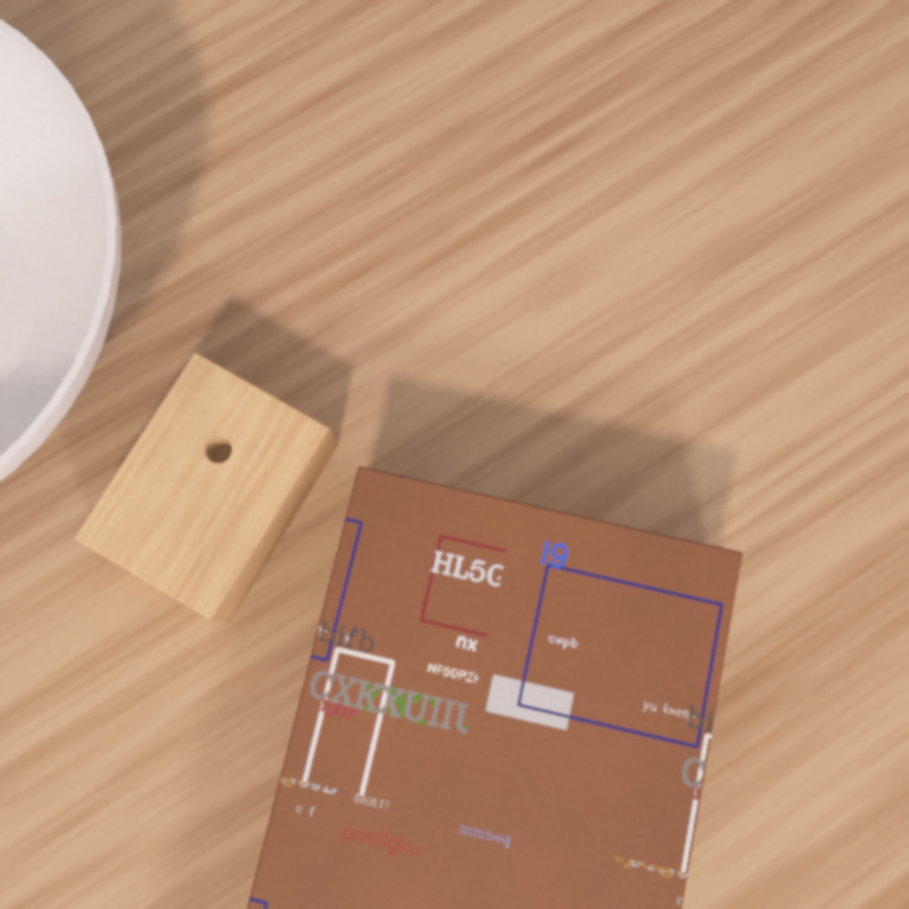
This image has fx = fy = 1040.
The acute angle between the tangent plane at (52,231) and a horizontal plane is 40 deg.
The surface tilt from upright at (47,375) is 49 deg.
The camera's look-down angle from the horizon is 78 deg.
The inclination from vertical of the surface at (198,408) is 90 deg.
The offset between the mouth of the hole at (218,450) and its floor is 0.4 inches.
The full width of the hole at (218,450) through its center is 0.3 inches.
